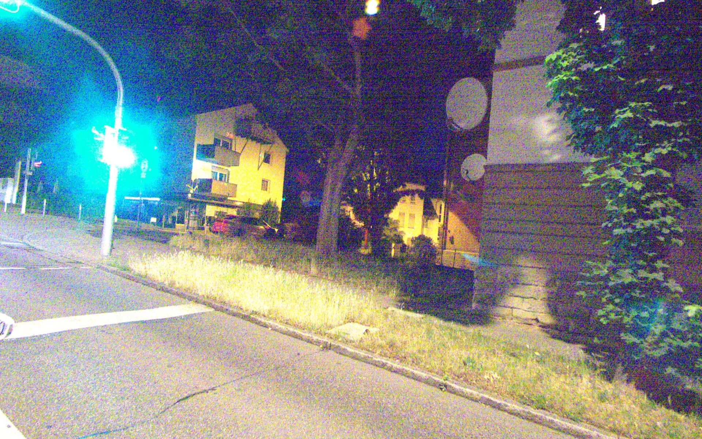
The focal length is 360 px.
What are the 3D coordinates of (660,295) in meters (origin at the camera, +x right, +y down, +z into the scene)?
(3.24, 0.67, 3.80)

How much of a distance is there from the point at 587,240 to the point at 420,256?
803cm

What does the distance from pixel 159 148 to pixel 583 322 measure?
34.1 meters

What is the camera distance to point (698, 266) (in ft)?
18.5

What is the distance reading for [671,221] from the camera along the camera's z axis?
11.6 ft

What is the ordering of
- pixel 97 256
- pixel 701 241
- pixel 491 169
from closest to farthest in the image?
pixel 701 241
pixel 491 169
pixel 97 256

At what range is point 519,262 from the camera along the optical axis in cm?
693

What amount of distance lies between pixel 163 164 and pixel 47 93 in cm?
919

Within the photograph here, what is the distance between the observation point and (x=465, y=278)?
13.3 meters

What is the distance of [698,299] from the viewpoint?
5520mm

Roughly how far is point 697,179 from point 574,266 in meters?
2.22

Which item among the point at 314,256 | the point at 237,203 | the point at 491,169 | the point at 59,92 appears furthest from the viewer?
the point at 237,203

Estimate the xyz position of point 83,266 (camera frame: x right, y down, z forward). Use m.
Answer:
(-5.84, 0.78, 7.84)

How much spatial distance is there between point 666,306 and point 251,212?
29.5 metres

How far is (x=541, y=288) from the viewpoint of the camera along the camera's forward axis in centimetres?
669

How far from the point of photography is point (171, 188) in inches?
1201

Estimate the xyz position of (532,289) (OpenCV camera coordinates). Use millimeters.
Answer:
(3361, 1085, 6742)

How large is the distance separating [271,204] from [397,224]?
43.3ft

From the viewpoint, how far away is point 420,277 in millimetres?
11423

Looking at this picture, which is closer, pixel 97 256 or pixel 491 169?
pixel 491 169

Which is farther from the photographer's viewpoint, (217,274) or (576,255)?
(217,274)

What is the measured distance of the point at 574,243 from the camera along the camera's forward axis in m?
6.50

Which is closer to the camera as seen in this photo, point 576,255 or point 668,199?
point 668,199
